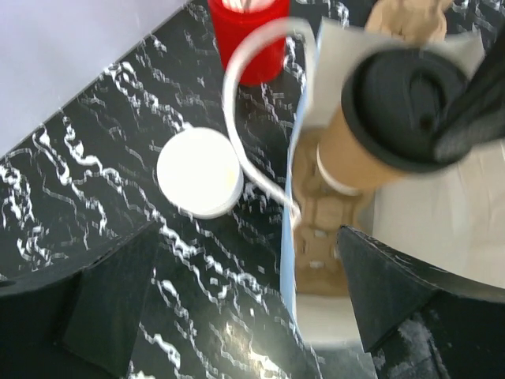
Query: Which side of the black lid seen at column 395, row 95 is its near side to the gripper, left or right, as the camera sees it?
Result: left
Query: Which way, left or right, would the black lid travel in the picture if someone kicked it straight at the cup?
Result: left
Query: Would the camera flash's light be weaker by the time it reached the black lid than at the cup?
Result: no
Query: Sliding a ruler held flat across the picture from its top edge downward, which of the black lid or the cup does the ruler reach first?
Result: the cup
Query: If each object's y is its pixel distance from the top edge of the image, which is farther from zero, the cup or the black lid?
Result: the black lid
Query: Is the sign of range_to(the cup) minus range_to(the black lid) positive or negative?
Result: positive
